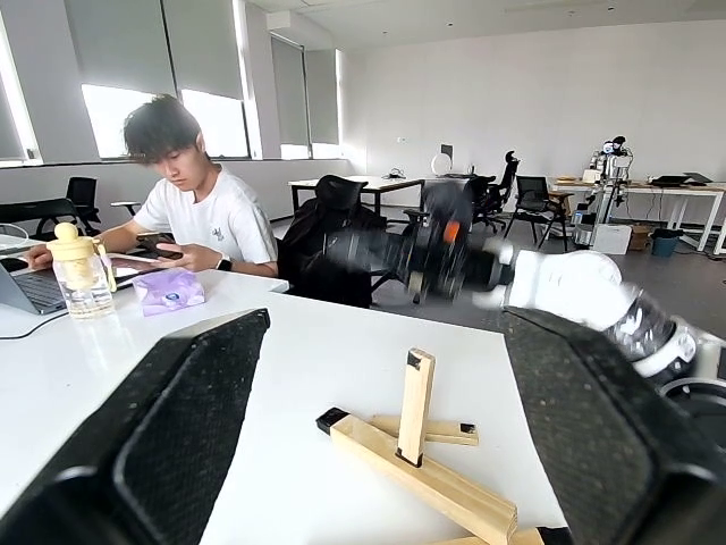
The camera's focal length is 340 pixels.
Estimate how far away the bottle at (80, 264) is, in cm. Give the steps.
Actual size ≈ 18.4 cm
Endpoints: (66, 222), (98, 316)
Size in the image = √((98 - 66)² + (316 - 222)²) = 99 px
Depth = focal length × actual size / size in the image = 340 × 18.4 / 99 = 63.2 cm
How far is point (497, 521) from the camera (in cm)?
28.6
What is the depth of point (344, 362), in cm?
55.5
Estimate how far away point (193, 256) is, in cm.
90.7
